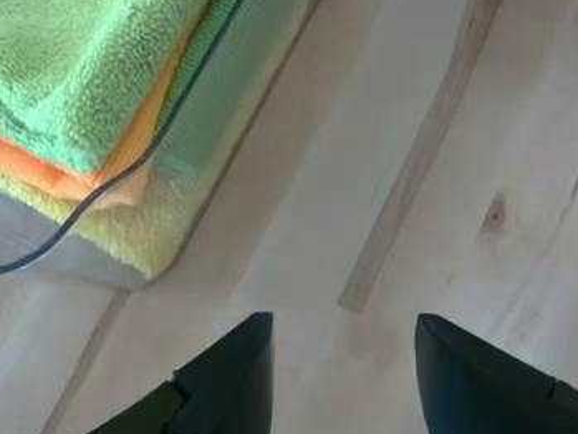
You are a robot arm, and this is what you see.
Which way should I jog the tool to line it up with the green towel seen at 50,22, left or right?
Left.
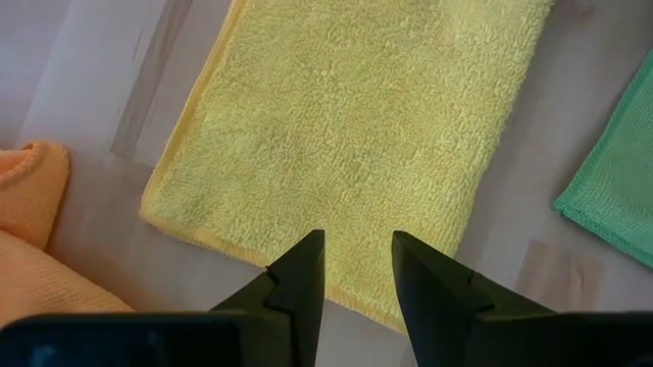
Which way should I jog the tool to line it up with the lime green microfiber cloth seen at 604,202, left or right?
Right.
